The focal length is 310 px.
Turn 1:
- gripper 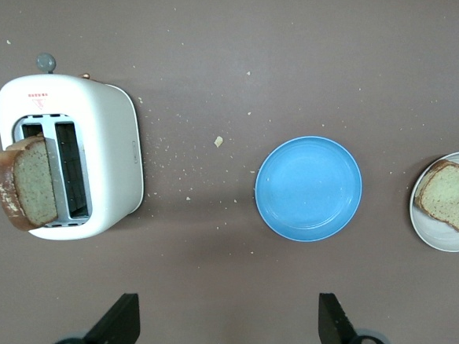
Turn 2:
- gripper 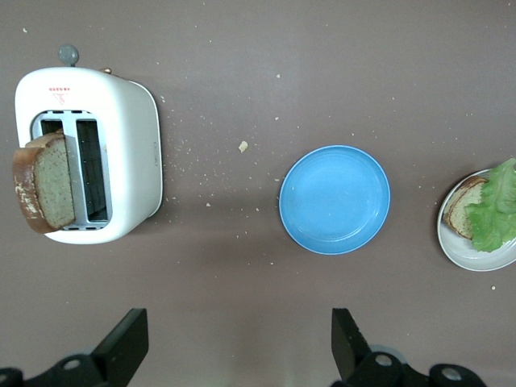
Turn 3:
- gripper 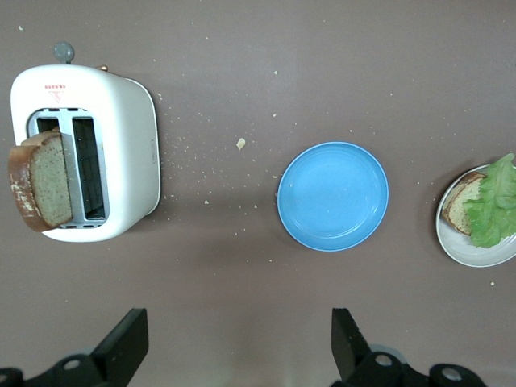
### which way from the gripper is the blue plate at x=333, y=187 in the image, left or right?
right

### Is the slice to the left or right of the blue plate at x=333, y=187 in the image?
left

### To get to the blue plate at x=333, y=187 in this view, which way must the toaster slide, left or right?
right

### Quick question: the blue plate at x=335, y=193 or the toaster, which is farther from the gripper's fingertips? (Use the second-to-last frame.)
the blue plate

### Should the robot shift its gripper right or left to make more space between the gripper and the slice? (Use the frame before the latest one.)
right

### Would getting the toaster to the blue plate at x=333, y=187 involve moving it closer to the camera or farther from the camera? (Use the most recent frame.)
farther

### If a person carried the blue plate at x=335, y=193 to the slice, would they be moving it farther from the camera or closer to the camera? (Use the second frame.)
closer

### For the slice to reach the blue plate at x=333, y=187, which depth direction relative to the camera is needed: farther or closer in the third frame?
farther

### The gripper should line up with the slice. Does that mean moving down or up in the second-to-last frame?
up

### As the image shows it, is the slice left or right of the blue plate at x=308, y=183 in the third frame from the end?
left

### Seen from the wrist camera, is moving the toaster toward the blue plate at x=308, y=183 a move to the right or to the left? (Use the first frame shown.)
right

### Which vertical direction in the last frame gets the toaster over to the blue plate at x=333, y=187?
down

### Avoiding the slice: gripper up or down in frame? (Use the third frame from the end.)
down

